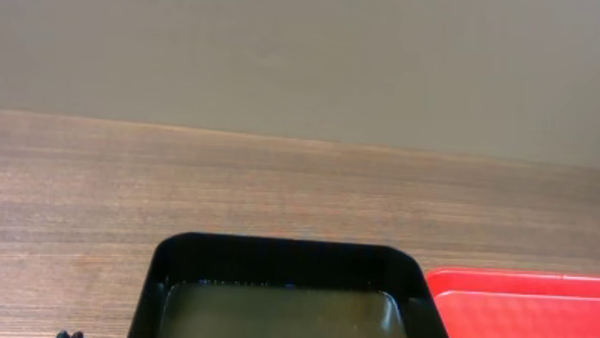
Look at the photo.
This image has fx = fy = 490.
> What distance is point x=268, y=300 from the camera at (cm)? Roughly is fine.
The camera is separated from point x=268, y=300 by 35 cm.
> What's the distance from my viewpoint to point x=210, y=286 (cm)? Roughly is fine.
The camera depth at point x=210, y=286 is 35 cm.
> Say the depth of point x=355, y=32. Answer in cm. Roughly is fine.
From where the picture was taken, point x=355, y=32 is about 56 cm away.
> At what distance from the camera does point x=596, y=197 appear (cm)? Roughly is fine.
Point x=596, y=197 lies at roughly 59 cm from the camera.
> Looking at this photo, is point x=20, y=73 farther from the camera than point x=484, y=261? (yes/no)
yes
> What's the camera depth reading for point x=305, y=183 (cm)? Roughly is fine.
The distance between the lens and point x=305, y=183 is 52 cm.
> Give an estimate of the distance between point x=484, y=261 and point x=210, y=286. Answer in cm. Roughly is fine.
The distance from point x=484, y=261 to point x=210, y=286 is 25 cm.
